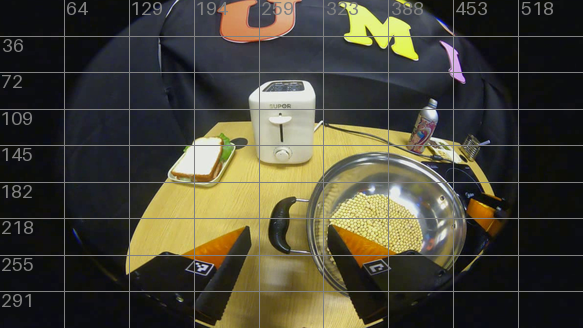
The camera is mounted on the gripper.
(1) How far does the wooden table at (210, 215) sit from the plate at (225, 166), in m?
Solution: 0.112 m
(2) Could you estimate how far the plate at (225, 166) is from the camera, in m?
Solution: 0.286 m
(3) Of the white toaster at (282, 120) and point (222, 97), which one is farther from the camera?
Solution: point (222, 97)
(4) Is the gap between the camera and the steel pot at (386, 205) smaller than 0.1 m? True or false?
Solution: false
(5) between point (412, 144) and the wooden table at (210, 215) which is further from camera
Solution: point (412, 144)
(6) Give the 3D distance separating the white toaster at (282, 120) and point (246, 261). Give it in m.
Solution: 0.245 m
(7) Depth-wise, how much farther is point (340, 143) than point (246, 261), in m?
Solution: 0.219 m
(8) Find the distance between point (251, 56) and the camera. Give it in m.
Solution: 0.395 m
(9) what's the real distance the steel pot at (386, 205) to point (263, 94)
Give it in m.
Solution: 0.301 m
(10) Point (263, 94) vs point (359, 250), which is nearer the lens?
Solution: point (359, 250)
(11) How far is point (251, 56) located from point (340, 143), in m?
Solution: 0.436 m
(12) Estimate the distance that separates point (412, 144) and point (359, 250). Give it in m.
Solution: 0.412 m
